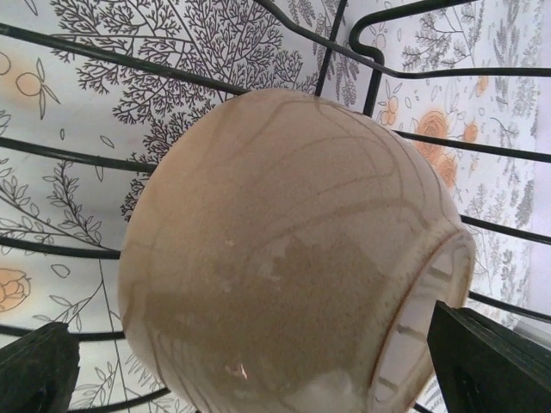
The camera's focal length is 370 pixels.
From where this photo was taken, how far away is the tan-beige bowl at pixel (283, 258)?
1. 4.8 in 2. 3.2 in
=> 2. 3.2 in
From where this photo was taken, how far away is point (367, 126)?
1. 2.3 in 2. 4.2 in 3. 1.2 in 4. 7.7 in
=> 2. 4.2 in
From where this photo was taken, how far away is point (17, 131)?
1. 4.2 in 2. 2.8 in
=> 1. 4.2 in
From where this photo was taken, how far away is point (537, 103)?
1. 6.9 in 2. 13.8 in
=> 2. 13.8 in
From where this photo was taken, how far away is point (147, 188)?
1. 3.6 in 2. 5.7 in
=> 1. 3.6 in
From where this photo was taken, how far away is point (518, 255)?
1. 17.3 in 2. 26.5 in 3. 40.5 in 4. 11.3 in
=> 1. 17.3 in
